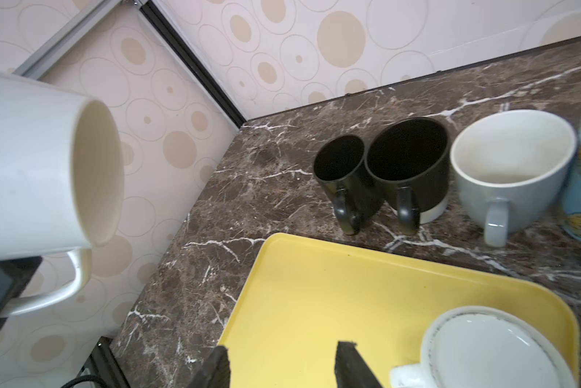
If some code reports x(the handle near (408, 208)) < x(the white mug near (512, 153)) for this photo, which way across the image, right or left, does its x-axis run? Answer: Right.
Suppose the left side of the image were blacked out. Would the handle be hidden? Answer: No.
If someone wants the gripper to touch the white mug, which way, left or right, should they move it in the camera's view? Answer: Right.
